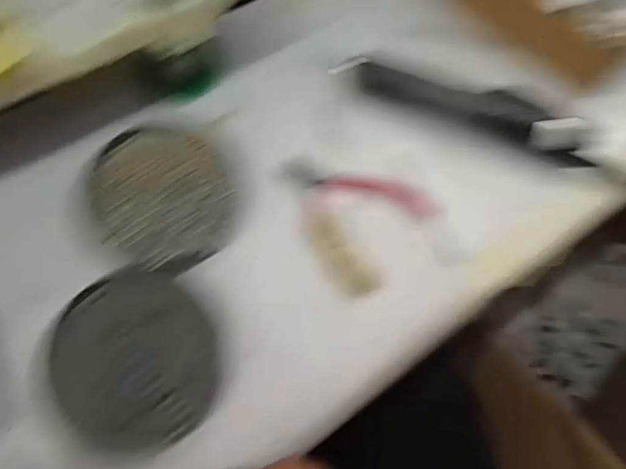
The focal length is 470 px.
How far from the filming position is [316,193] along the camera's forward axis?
0.364 m

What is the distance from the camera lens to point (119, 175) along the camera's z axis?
14.03 inches

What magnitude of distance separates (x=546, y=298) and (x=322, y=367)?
2.964 feet

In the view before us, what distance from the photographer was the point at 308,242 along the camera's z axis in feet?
1.149

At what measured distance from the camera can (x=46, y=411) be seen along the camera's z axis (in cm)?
31.5

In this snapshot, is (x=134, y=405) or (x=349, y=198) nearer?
(x=134, y=405)

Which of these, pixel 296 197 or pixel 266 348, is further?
pixel 296 197

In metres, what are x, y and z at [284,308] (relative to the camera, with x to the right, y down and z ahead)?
(-0.019, 0.051, 0.332)

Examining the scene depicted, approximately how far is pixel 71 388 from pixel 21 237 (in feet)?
0.391

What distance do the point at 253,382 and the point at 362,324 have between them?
82mm

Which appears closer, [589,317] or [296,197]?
[296,197]

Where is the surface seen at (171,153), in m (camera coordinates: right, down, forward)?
(-0.107, -0.062, 0.365)

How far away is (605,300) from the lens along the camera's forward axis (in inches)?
38.40

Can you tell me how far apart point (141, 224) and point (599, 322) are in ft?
3.296

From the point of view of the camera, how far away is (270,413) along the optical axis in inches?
12.47

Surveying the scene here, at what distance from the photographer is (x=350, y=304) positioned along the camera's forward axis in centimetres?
33.5

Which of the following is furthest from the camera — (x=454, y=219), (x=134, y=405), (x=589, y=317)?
(x=589, y=317)

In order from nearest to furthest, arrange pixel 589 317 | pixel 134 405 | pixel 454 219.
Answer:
pixel 134 405 → pixel 454 219 → pixel 589 317

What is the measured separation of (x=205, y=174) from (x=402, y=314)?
0.182m

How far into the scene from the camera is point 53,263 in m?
0.344

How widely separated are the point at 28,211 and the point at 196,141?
0.430ft

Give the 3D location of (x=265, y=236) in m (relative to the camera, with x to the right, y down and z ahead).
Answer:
(-0.034, 0.001, 0.352)

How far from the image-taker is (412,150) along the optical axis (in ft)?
1.245
